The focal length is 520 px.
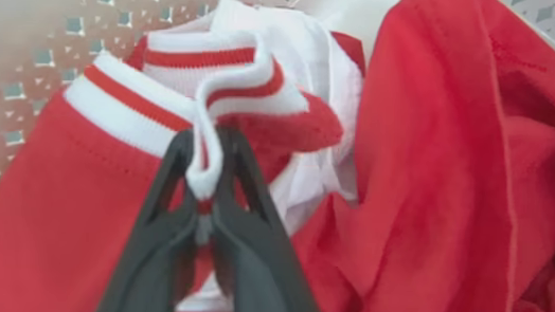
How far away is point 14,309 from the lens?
0.132 metres

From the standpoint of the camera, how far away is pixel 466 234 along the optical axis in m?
0.145

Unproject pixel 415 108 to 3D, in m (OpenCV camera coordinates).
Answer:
(0.040, -0.014, 0.153)

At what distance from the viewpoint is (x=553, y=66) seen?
0.189 meters

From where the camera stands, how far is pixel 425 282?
13.9cm

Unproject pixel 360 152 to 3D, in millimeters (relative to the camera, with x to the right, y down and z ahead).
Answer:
(24, -1, 154)

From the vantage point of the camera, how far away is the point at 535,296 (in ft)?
0.599

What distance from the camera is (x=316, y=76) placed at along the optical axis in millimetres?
157

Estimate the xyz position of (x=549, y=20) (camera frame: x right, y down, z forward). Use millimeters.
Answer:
(105, -53, 209)

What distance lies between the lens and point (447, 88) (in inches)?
6.13

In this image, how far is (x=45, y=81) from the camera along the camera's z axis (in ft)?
0.498

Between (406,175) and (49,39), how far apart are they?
0.363ft

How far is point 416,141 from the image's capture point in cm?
15.1
